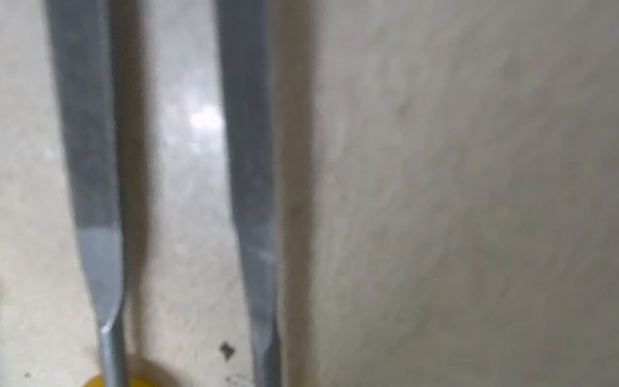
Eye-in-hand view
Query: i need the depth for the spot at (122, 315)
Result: 0.065m
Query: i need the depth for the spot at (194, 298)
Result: 0.066m
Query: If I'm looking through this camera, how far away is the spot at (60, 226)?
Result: 0.066m
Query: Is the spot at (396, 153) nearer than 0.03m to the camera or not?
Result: no
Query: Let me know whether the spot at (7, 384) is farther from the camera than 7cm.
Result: yes
